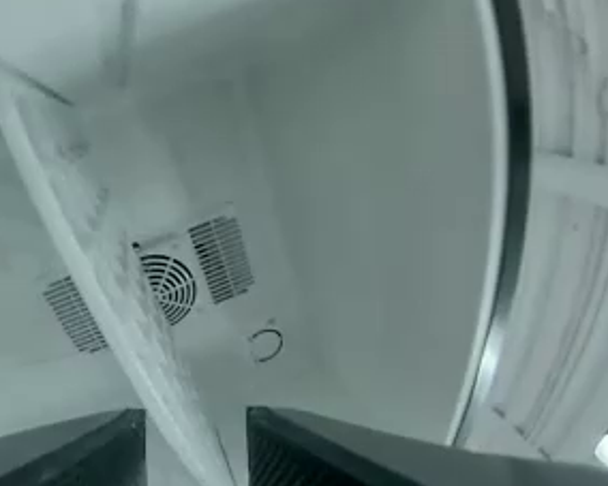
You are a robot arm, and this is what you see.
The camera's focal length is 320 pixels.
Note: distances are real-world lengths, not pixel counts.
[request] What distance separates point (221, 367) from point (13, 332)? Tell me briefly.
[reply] Roughly 20.9 cm in a straight line.
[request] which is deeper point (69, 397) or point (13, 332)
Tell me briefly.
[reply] point (69, 397)
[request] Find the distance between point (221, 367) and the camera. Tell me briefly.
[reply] About 31.5 cm.
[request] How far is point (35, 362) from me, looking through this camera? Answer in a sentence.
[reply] The depth is 21.8 cm.
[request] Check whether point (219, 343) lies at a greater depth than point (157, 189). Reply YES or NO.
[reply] YES
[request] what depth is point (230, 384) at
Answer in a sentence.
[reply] It's about 32.7 cm away.
